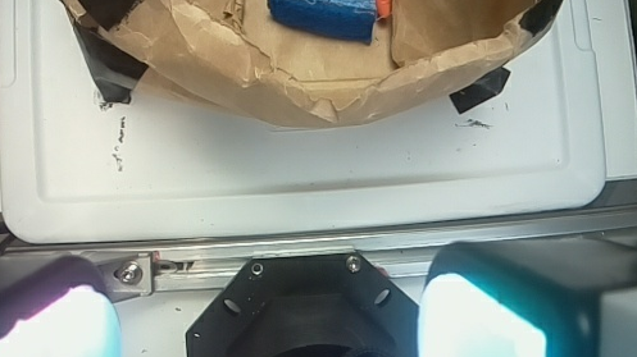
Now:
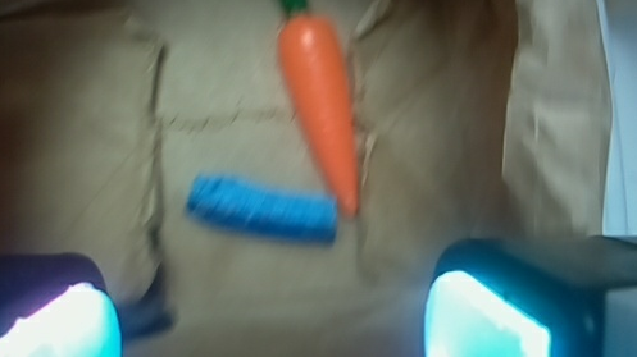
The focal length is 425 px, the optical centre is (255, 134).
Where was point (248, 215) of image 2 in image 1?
[310, 7]
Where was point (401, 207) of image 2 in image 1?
[421, 18]
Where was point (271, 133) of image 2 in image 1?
out of view
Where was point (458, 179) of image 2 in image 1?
[463, 2]
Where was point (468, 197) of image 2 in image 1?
[470, 14]
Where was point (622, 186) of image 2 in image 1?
[586, 21]
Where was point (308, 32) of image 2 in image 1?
out of view
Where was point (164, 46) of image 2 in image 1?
out of view
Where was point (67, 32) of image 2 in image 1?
out of view
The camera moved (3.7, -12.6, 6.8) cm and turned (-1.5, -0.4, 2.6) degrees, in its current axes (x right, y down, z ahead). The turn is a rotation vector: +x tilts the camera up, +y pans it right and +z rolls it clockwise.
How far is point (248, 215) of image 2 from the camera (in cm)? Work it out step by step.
Match in image 1: (310, 7)
Lens distortion: small
Corrected for the turn = (310, 7) rotated by (1.5, 0.4, -2.6) degrees = (307, -8)
Parallax in y = -8 - 215 = -223 px
Pixels from centre = -8 - 134 = -142 px
Depth = (focal length * move down - pixels from centre * move ahead) / parallax = (425 * (-12.6) - (-142) * 6.8) / (-223) = (-5355 - (-965.6)) / (-223) = -4389.4 / (-223) = 19.7 cm
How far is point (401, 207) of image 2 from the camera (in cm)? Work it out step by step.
Match in image 1: (421, 18)
Lens distortion: small
Corrected for the turn = (421, 18) rotated by (1.5, 0.4, -2.6) degrees = (420, -2)
Parallax in y = -2 - 207 = -209 px
Pixels from centre = -2 - 134 = -136 px
Depth = (focal length * move down - pixels from centre * move ahead) / parallax = (425 * (-12.6) - (-136) * 6.8) / (-209) = (-5355 - (-924.8)) / (-209) = -4430.2 / (-209) = 21.2 cm
